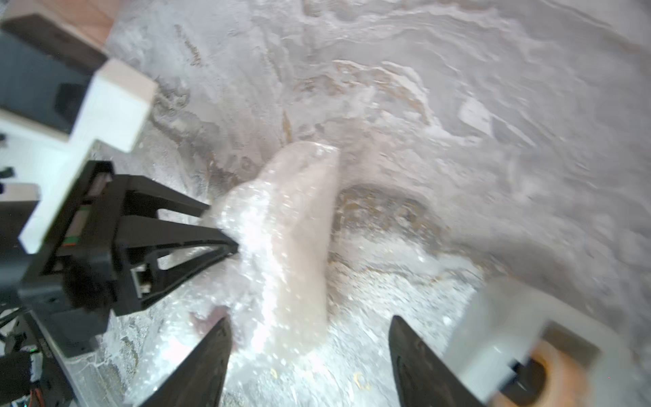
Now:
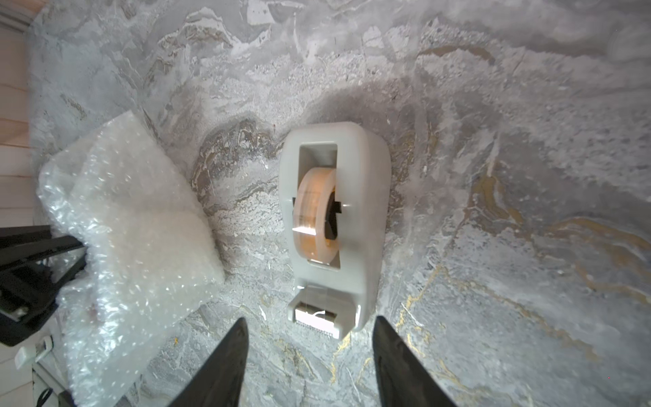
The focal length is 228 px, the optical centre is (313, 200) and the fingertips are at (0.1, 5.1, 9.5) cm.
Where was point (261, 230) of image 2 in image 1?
[387, 313]
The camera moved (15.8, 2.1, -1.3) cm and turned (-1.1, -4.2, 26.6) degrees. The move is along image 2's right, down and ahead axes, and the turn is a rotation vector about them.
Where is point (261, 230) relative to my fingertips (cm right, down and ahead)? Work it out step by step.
Same point in image 1: (387, 313)
Lens distortion: small
Corrected for the turn = (387, 313) rotated by (1.1, 4.2, -26.6) degrees = (448, 262)
Shift in x = 448 − 261 = 187 px
Pixels from centre = 448 − 313 = 135 px
Depth = (focal length × move right − pixels from centre × move ahead) ÷ shift = (228 × 15.8 − 135 × (-1.3)) ÷ 187 = (3602.4 − (-175.5)) ÷ 187 = 3777.9 ÷ 187 = 20.2 cm
Right of the camera ≈ -4.5 cm
Down from the camera ≈ 2.4 cm
From the fingertips = (right, down, depth) − fingertips = (-4.5, 2.4, 20.2) − (0.1, 5.1, 9.5) = (-4.6, -2.7, 10.7) cm
Between the fingers? no
